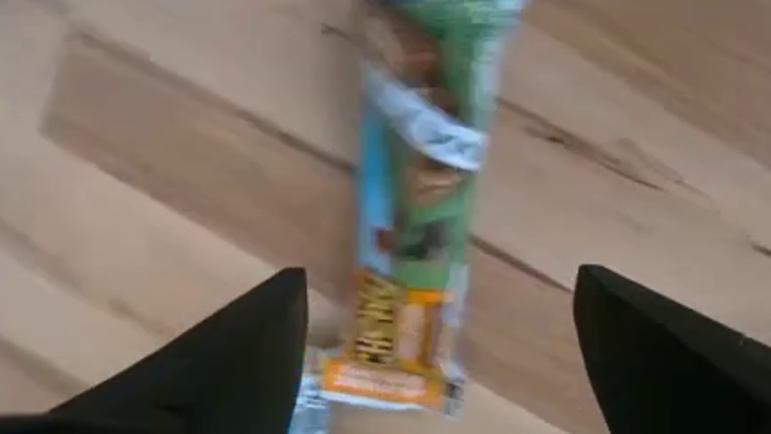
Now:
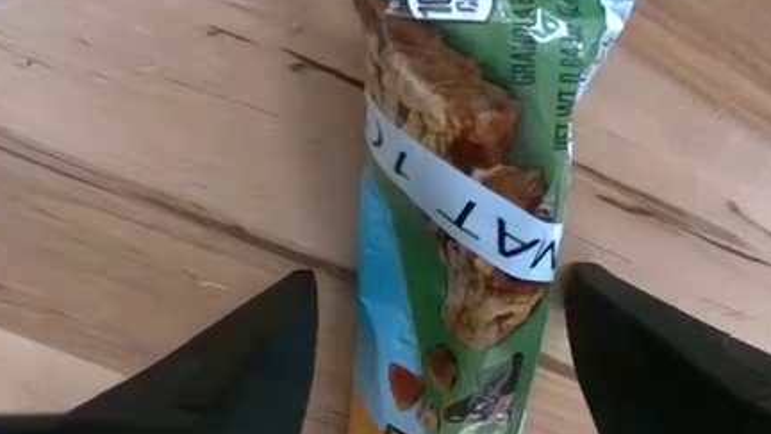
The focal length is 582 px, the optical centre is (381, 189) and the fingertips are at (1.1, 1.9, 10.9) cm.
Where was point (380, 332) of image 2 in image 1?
[366, 205]
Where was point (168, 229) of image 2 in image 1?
[247, 134]
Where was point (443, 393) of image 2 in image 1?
[402, 236]
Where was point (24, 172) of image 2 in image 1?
[172, 94]
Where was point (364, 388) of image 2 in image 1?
[356, 245]
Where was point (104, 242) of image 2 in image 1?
[212, 141]
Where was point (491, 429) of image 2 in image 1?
[437, 272]
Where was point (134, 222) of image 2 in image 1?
[229, 129]
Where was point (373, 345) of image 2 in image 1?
[361, 214]
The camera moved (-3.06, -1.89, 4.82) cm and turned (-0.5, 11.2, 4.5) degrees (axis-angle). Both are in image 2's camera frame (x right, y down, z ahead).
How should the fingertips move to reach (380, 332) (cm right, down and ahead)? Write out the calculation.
Same point in image 1: (366, 205)
Lens distortion: small
Corrected for the turn = (366, 205) rotated by (0.5, -11.2, -4.5) degrees = (251, 206)
Shift in x = 251 − 380 = -129 px
Pixels from centre = 251 − 381 = -130 px
Depth = (focal length × move right − pixels from centre × move ahead) ÷ shift = (582 × (-3.06) − (-130) × 4.82) ÷ (-129) = (-1780.92 − (-626.6)) ÷ (-129) = -1154.32 ÷ (-129) = 8.9 cm
Right of the camera = (x − centre x) × depth ÷ focal length = (380 − 381) × 8.9 ÷ 582 = 0.0 cm
Down from the camera = (y − centre y) × depth ÷ focal length = (332 − 189) × 8.9 ÷ 582 = 2.2 cm
Offset = (right, down, depth) − fingertips = (0.0, 2.2, 8.9) − (1.1, 1.9, 10.9) = (-1.1, 0.3, -2.0) cm
Between the fingers? yes
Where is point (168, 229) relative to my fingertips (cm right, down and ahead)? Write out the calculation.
Same point in image 1: (247, 134)
Lens distortion: small
Corrected for the turn = (247, 134) rotated by (0.5, -11.2, -4.5) degrees = (115, 141)
Shift in y = 141 − 229 = -88 px
Pixels from centre = 141 − 189 = -48 px
Depth = (focal length × move down − pixels from centre × move ahead) ÷ shift = (582 × (-1.89) − (-48) × 4.82) ÷ (-88) = (-1099.98 − (-231.36)) ÷ (-88) = -868.62 ÷ (-88) = 9.9 cm
Right of the camera = (x − centre x) × depth ÷ focal length = (168 − 381) × 9.9 ÷ 582 = -3.6 cm
Down from the camera = (y − centre y) × depth ÷ focal length = (229 − 189) × 9.9 ÷ 582 = 0.7 cm
Offset = (right, down, depth) − fingertips = (-3.6, 0.7, 9.9) − (1.1, 1.9, 10.9) = (-4.7, -1.2, -1.0) cm
Between the fingers? maybe
